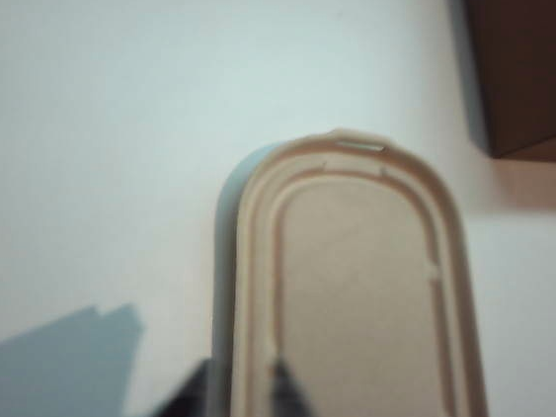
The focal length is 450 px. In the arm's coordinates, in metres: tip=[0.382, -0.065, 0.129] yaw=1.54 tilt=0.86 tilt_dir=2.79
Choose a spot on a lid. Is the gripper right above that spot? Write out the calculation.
Lid: at (353, 292)
Spot straight below the gripper: (178, 352)
Offset right in the picture ≈ 0.081 m
Offset up in the picture ≈ 0.029 m
Picture right, in the arm's axes = (cos(yaw), sin(yaw)) = (cos(1.54), sin(1.54)) = (0.031, 1.000)
Picture up, in the arm's axes = (-sin(yaw), cos(yaw)) = (-1.000, 0.031)
Move = offset right × picture right + offset up × picture up = 0.081 × (0.031, 1.000) + 0.029 × (-1.000, 0.031) = (-0.026, 0.082) m
Goal = tip + move = (0.382, -0.065) + (-0.026, 0.082) = (0.356, 0.017) m
Distance to move = √((-0.026)² + 0.082²) = 0.086 m
Lined up (within 0.02 m)? 0.086 ≥ 0.02, so no
